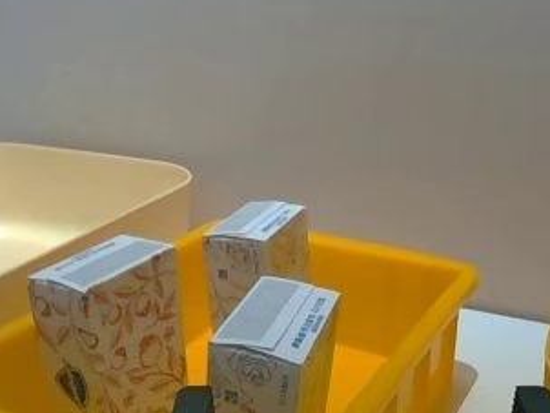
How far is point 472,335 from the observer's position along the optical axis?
1.559 feet

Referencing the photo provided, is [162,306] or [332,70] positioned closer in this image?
[162,306]

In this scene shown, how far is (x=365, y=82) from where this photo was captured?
0.505 meters

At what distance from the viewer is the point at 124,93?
60.1 cm

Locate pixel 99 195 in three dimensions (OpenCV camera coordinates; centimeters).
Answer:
(-14.7, -0.8, 61.6)

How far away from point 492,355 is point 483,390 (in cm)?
4.5

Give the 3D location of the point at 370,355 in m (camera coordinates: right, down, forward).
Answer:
(0.060, 0.094, 0.440)

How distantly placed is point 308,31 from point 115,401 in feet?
0.987

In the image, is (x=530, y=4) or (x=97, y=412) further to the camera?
(x=530, y=4)

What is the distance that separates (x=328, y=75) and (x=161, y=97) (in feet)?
0.480

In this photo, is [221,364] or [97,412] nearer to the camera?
[221,364]

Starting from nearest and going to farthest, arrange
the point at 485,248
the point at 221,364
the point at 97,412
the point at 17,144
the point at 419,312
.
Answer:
the point at 221,364 < the point at 97,412 < the point at 419,312 < the point at 485,248 < the point at 17,144

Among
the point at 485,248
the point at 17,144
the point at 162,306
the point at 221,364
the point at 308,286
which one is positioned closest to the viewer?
the point at 221,364

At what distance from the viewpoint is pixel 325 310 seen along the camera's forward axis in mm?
279

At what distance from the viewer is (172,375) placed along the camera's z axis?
1.161ft

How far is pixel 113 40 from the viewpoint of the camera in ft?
1.935

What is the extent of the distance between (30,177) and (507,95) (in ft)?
1.345

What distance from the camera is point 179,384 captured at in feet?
1.178

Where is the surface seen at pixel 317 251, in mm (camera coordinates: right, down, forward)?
(27, 29, 446)

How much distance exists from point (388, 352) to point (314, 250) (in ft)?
0.257

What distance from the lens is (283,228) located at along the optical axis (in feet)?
1.211

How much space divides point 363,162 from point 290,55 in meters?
0.093

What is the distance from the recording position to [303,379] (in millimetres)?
246
